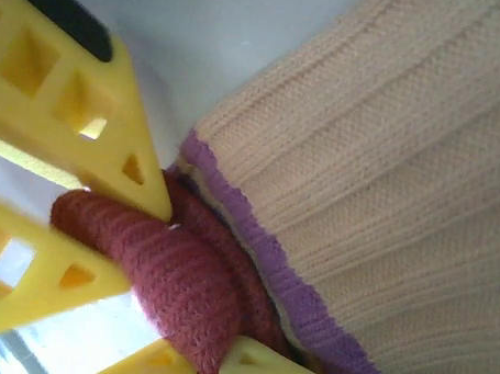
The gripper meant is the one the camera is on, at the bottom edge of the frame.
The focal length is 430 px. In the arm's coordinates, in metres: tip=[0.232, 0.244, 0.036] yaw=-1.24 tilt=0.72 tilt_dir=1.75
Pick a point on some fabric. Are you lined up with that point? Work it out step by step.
Fabric: pixel (379, 171)
Going straight down, the gripper lands at: (273, 311)
Offset right in the picture ≈ 0.022 m
Offset up in the picture ≈ 0.042 m
Picture right, in the arm's axes = (cos(yaw), sin(yaw)) = (cos(-1.24), sin(-1.24)) = (0.325, -0.946)
Picture up, in the arm's axes = (-sin(yaw), cos(yaw)) = (0.946, 0.325)
Move = offset right × picture right + offset up × picture up = 0.022 × (0.325, -0.946) + 0.042 × (0.946, 0.325) = (0.047, -0.007) m
Target = tip + move = (0.232, 0.244) + (0.047, -0.007) = (0.279, 0.237) m
Length of the move = √(0.047² + (-0.007)²) = 0.048 m
Lined up (within 0.02 m)? 0.048 ≥ 0.02, so no
